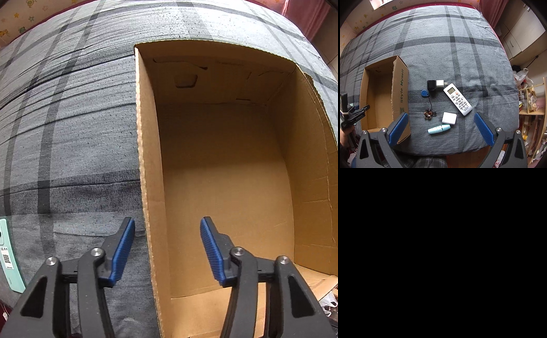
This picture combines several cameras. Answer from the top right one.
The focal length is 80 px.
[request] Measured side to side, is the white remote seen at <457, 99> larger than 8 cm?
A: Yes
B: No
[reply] B
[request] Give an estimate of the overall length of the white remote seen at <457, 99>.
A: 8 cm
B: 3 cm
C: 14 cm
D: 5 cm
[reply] C
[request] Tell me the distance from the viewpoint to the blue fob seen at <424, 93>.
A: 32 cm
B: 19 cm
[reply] A
